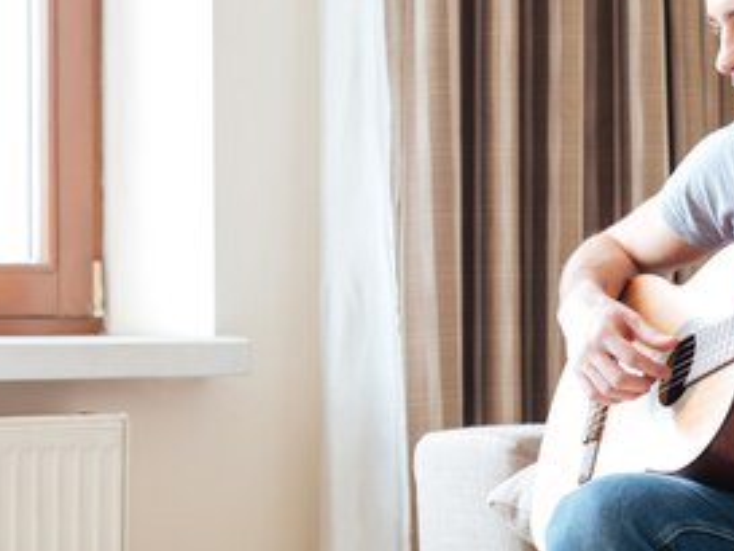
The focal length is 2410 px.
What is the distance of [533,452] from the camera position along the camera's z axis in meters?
2.73

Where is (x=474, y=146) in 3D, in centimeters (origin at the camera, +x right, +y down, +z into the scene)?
(15, -18, 344)

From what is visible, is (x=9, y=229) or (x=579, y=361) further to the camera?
(x=9, y=229)

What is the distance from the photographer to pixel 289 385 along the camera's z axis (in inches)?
135

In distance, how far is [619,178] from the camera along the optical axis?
143 inches

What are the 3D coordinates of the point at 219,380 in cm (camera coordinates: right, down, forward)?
(-21, 15, 336)

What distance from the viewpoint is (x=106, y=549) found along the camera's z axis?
3.13m

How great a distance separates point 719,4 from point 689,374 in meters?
0.37

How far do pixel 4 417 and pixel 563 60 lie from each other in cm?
99

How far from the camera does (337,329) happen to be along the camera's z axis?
3.38 m

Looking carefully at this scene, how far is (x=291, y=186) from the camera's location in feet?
11.2

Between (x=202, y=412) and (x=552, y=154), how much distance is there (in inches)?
24.9

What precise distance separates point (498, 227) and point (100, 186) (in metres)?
0.57

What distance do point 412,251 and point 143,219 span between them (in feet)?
1.27

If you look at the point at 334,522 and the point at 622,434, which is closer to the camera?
the point at 622,434

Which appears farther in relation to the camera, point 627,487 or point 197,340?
point 197,340

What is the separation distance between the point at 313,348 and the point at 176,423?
0.25 metres

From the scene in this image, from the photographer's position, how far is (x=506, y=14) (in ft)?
11.2

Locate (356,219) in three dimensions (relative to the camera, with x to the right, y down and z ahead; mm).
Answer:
(-15, -79, 3372)

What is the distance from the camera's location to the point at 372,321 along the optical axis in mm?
3352

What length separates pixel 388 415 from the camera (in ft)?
10.9
